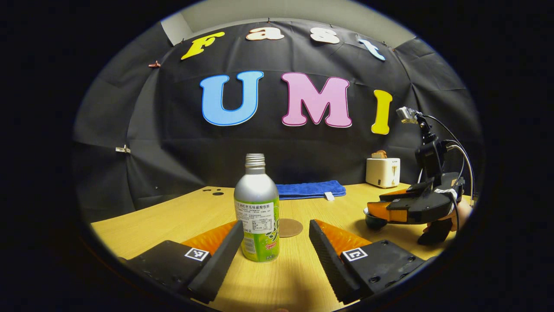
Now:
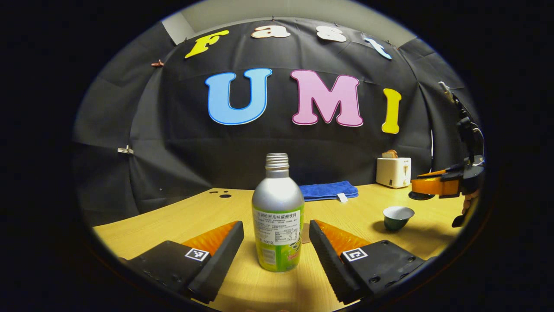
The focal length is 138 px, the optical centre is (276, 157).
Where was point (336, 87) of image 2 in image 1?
[326, 89]
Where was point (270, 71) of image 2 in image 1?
[262, 73]
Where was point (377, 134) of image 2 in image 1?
[366, 135]
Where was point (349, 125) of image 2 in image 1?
[338, 126]
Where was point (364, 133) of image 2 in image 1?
[354, 134]
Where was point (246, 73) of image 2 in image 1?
[238, 76]
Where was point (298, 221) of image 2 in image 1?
[272, 213]
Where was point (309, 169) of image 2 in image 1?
[298, 169]
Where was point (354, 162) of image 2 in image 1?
[343, 162]
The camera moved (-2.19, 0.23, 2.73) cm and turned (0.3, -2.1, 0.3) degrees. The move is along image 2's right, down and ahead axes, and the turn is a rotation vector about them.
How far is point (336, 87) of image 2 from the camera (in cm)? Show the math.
Same point in image 1: (326, 89)
Lens distortion: too large to triangulate
Estimated depth ≈ 51.7 cm
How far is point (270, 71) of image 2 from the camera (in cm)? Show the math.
Same point in image 1: (262, 73)
Lens distortion: too large to triangulate
Estimated depth ≈ 51.5 cm
